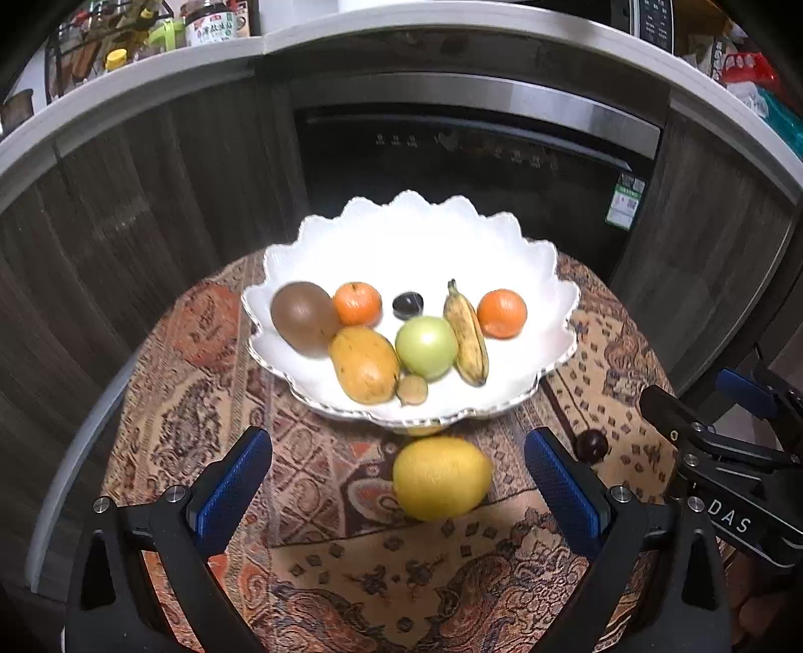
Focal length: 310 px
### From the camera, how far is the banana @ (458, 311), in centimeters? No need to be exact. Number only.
26

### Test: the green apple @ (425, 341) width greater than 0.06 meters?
Nope

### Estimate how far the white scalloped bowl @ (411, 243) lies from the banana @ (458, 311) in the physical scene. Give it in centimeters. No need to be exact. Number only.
12

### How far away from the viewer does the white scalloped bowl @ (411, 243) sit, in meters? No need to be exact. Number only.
0.34

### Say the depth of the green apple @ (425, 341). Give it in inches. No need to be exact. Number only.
9

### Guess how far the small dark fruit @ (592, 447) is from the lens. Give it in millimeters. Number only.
187

